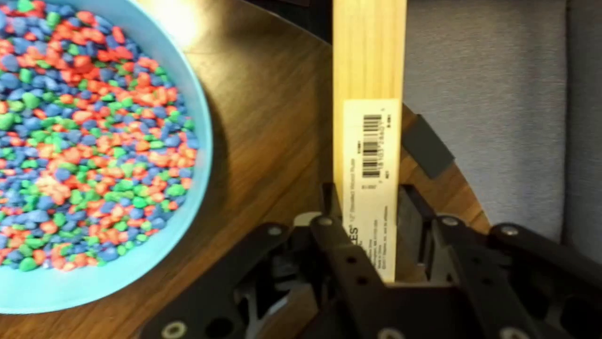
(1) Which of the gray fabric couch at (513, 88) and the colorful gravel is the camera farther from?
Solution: the gray fabric couch
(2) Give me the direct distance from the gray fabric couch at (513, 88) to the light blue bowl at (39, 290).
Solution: 1161 mm
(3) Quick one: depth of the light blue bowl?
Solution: 186 mm
